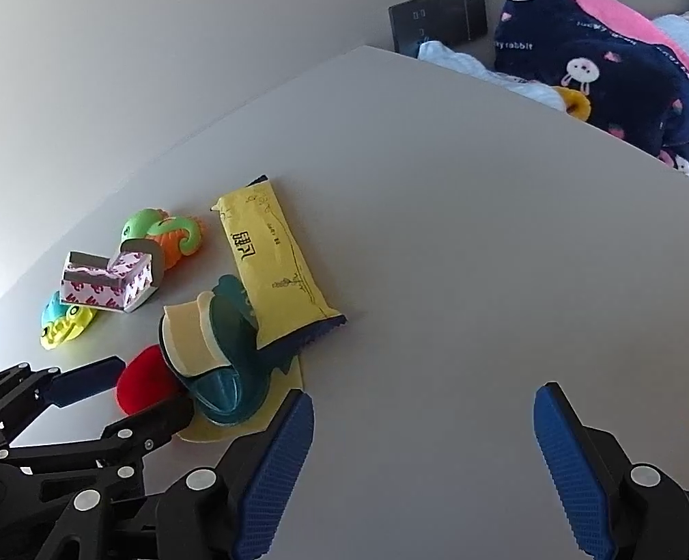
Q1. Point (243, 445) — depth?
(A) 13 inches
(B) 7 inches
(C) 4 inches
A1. C

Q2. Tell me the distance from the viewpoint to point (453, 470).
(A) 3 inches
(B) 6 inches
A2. B

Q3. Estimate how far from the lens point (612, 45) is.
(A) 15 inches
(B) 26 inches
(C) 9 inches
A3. A

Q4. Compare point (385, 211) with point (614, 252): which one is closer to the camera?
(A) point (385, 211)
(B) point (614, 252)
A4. B

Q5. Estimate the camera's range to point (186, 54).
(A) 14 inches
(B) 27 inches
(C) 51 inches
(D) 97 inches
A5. A

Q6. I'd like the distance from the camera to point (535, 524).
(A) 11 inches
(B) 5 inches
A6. B

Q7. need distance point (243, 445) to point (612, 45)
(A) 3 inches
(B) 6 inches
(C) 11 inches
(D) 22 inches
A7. D

